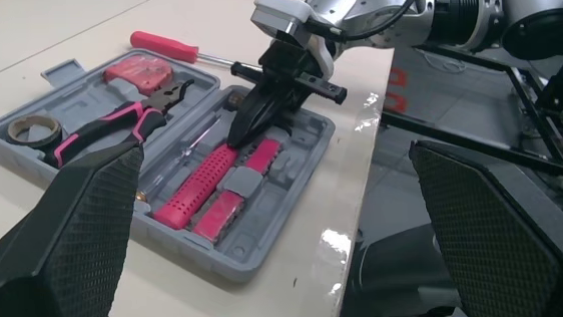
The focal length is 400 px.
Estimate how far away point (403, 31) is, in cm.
38.1
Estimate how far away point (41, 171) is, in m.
0.283
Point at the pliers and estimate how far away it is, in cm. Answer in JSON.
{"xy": [145, 113], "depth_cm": 34.8}
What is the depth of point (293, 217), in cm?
29.2
